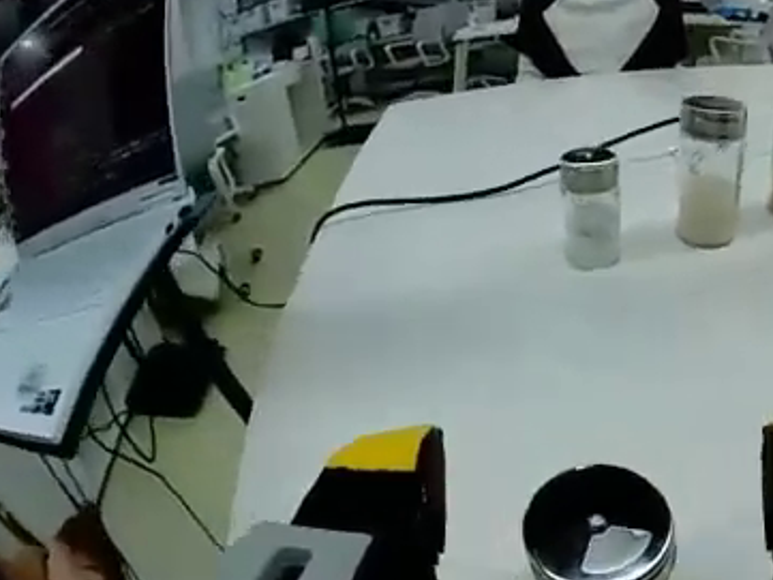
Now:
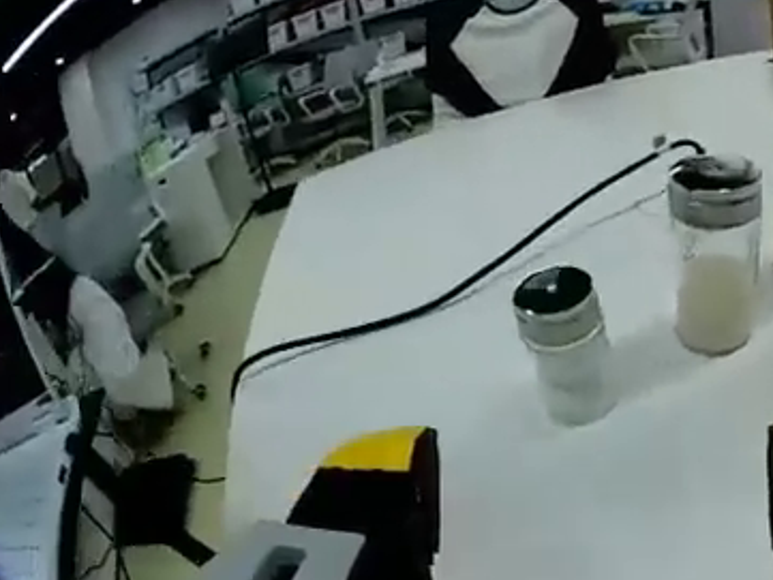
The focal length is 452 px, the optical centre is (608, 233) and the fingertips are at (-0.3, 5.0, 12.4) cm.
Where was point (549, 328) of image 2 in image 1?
[581, 176]
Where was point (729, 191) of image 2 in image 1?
[721, 111]
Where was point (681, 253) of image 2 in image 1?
[689, 169]
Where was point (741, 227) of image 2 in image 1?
[730, 146]
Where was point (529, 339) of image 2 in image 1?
[565, 186]
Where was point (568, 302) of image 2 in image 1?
[598, 159]
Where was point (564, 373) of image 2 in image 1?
[585, 219]
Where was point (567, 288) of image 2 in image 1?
[600, 157]
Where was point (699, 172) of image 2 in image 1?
[708, 102]
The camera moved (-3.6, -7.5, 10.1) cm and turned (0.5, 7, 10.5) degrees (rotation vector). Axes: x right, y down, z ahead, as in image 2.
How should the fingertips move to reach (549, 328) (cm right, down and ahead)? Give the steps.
In image 1: (581, 176)
Lens distortion: small
With the camera's turn undone = (581, 176) rotated by (-0.5, -7, -10.5) degrees = (515, 190)
Parallax in y = 190 − 328 = -138 px
Pixels from centre = 190 − 233 = -43 px
Depth = (focal length × move down − pixels from centre × move ahead) ÷ parallax = (452 × (-7.5) − (-43) × 10.1) ÷ (-138) = (-3390 − (-434.3)) ÷ (-138) = -2955.7 ÷ (-138) = 21.4 cm
Right of the camera = (x − centre x) × depth ÷ focal length = (549 − 608) × 21.4 ÷ 452 = -2.8 cm
Down from the camera = (y − centre y) × depth ÷ focal length = (328 − 233) × 21.4 ÷ 452 = 4.5 cm
Offset = (right, down, depth) − fingertips = (-2.8, 4.5, 21.4) − (-0.3, 5.0, 12.4) = (-2.5, -0.5, 9.0) cm
If I closed now, would that point be between the fingertips? no
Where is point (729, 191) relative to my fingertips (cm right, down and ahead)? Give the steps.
In image 1: (721, 111)
Lens distortion: small
With the camera's turn undone = (721, 111) rotated by (-0.5, -7, -10.5) degrees = (641, 104)
Parallax in x = 641 − 729 = -88 px
Pixels from centre = 641 − 608 = 33 px
Depth = (focal length × move right − pixels from centre × move ahead) ÷ parallax = (452 × (-3.6) − 33 × 10.1) ÷ (-88) = (-1627.2 − 333.3) ÷ (-88) = -1960.5 ÷ (-88) = 22.3 cm
Right of the camera = (x − centre x) × depth ÷ focal length = (729 − 608) × 22.3 ÷ 452 = 6.0 cm
Down from the camera = (y − centre y) × depth ÷ focal length = (191 − 233) × 22.3 ÷ 452 = -2.1 cm
Offset = (right, down, depth) − fingertips = (6.0, -2.1, 22.3) − (-0.3, 5.0, 12.4) = (6.3, -7.1, 9.9) cm
If I closed now, would that point be between the fingertips? no
